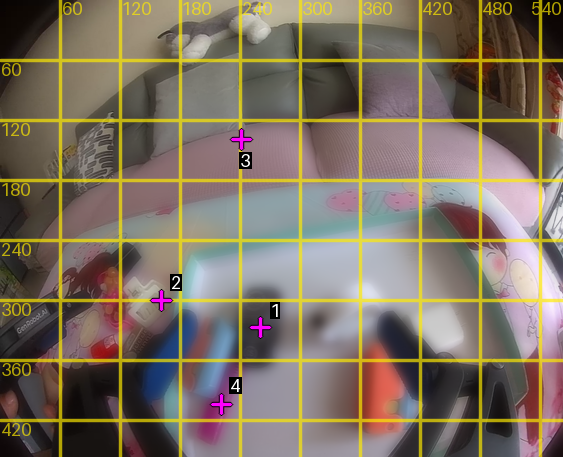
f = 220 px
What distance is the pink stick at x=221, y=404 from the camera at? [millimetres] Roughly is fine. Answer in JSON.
{"value_mm": 134}

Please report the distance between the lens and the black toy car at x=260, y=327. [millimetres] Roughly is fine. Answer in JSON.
{"value_mm": 159}

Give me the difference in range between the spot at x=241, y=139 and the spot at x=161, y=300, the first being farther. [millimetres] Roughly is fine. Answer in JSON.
{"value_mm": 371}

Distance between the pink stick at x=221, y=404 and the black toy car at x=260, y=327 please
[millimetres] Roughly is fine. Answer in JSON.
{"value_mm": 74}

